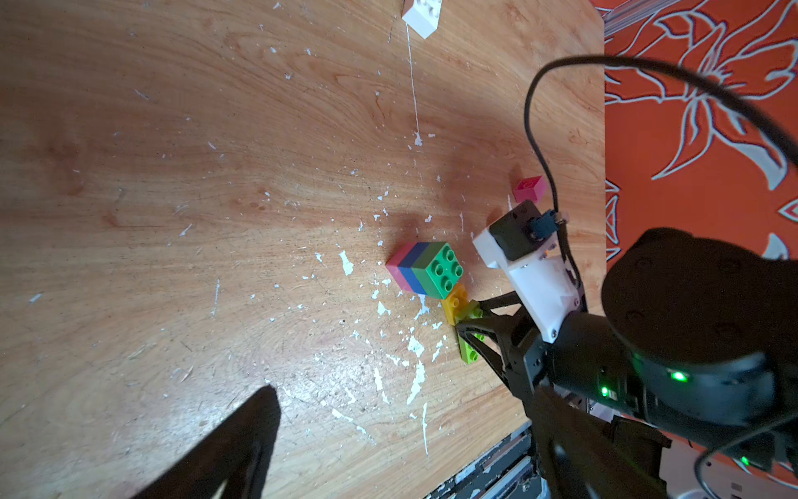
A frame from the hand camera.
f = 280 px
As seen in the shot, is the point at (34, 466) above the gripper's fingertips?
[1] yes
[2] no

[2]

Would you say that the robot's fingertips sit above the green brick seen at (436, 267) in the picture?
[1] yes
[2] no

[2]

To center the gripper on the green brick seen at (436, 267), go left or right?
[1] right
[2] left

[1]

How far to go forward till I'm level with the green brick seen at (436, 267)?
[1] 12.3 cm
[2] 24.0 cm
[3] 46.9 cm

[1]

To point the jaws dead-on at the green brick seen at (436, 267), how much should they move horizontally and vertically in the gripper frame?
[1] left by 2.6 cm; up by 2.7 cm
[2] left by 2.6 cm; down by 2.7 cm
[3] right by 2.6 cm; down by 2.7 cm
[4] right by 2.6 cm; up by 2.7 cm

[3]

